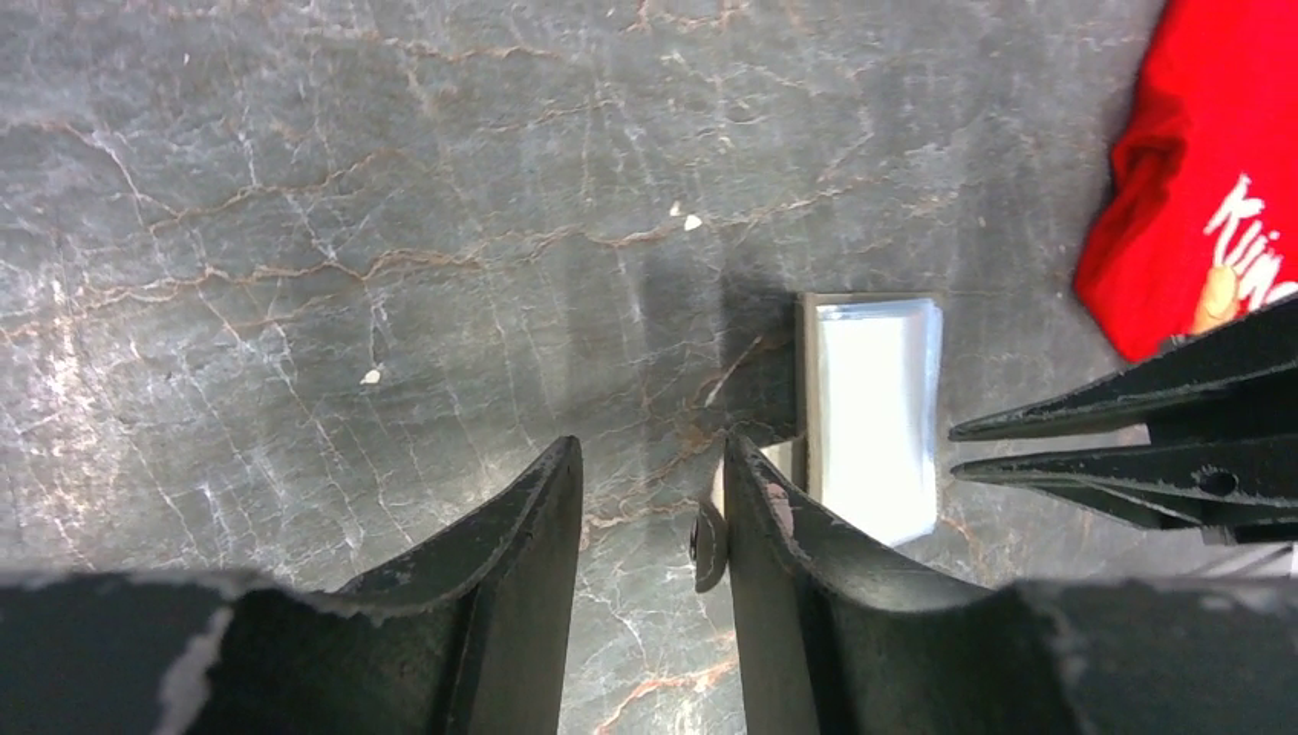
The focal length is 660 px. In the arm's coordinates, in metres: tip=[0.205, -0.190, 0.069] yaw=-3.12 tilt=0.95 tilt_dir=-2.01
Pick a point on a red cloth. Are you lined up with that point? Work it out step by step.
Red cloth: at (1200, 213)
Where the gripper would land if it went straight down: (547, 420)
Error right in the picture ~ 0.430 m
Error up in the picture ~ 0.095 m
Picture right, in the arm's axes = (cos(yaw), sin(yaw)) = (cos(-3.12), sin(-3.12)) = (-1.000, -0.022)
Picture up, in the arm's axes = (-sin(yaw), cos(yaw)) = (0.022, -1.000)
Move = error right * picture right + error up * picture up = 0.430 * (-1.000, -0.022) + 0.095 * (0.022, -1.000) = (-0.428, -0.104) m
Target = tip + move = (0.205, -0.190) + (-0.428, -0.104) = (-0.223, -0.294) m
Distance to move = sqrt((-0.428)**2 + (-0.104)**2) = 0.440 m
Lined up (within 0.02 m)? 0.440 >= 0.02, so no
